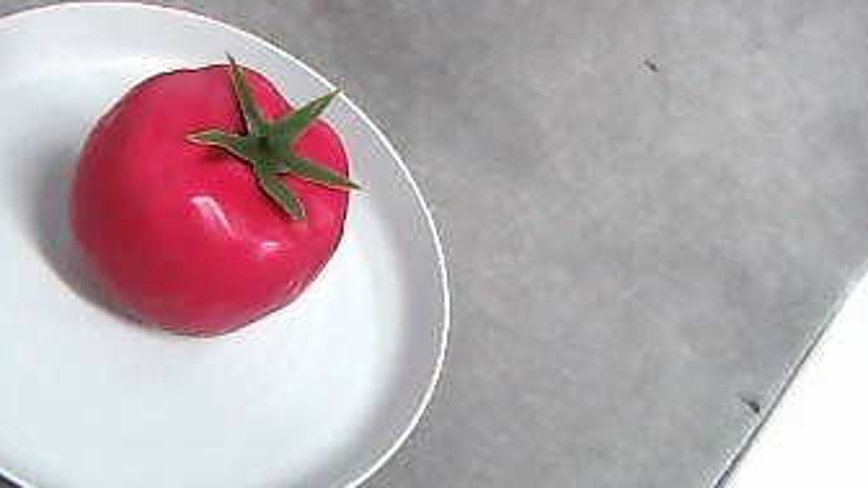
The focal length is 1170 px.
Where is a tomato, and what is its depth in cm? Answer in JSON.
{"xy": [210, 200], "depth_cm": 32.4}
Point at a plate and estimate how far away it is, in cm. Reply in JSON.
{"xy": [140, 427], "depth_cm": 35.0}
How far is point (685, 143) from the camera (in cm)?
50.8
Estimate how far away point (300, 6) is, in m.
0.456
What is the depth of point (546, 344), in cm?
42.9
